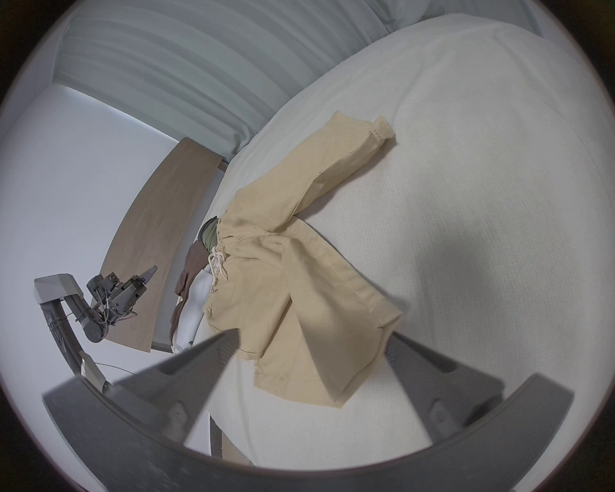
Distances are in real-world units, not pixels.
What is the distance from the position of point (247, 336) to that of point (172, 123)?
1580 millimetres

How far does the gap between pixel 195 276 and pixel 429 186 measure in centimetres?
59.1

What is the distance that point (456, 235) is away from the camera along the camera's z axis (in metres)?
0.096

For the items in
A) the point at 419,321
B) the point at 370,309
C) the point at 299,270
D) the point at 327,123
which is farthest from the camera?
the point at 327,123

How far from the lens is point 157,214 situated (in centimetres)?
82.1

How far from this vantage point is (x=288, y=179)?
0.266m

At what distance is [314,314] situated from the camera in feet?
0.434

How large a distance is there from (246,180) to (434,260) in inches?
24.37

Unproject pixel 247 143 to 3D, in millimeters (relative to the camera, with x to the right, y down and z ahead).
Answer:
(-476, -826, 1151)

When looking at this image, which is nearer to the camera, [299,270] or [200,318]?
[299,270]

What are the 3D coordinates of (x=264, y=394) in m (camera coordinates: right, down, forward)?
(-0.054, 0.185, 0.162)

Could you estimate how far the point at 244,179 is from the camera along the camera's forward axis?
0.611 metres

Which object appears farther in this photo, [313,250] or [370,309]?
[313,250]

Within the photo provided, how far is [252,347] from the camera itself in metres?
0.196

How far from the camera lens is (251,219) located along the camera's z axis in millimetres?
271

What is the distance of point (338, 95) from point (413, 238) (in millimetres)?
473

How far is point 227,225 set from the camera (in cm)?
38.7

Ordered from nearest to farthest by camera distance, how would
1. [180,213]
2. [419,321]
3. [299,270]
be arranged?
1. [419,321]
2. [299,270]
3. [180,213]

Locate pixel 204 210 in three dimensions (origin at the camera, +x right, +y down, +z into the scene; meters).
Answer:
(-0.729, -0.262, 1.058)

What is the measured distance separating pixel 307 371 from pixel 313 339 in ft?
0.176

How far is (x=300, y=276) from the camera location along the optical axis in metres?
0.162

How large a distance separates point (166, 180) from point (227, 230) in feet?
3.407

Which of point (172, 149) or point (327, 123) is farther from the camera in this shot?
point (172, 149)
